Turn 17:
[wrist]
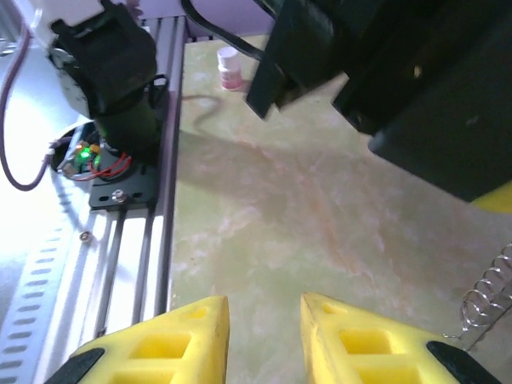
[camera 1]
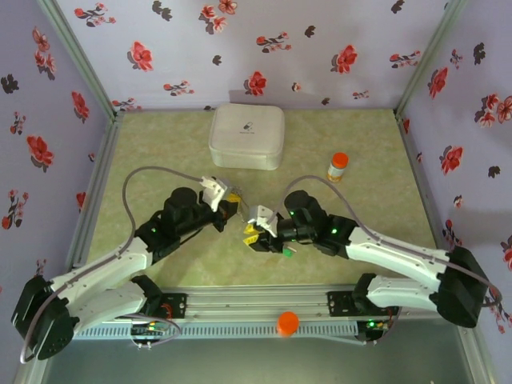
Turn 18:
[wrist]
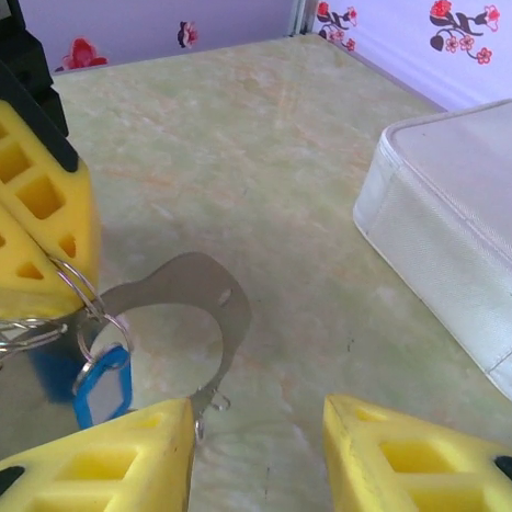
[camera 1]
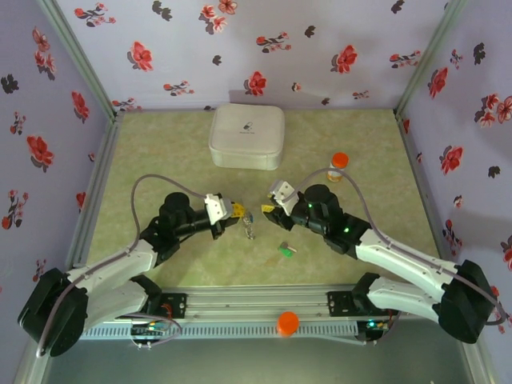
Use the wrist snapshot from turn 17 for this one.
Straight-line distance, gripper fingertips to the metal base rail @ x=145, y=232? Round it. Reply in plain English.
Straight-line range from the fingertips to the metal base rail @ x=145, y=232: 26 centimeters.
